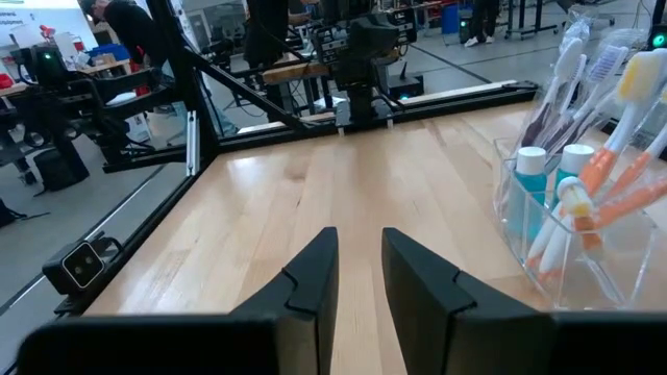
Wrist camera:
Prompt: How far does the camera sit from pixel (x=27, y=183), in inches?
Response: 139.9

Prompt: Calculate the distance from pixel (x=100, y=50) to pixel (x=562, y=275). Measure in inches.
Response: 226.0

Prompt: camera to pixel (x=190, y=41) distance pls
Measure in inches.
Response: 27.5

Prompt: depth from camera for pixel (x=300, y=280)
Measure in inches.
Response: 2.7

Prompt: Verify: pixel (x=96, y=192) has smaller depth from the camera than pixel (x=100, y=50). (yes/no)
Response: Yes.

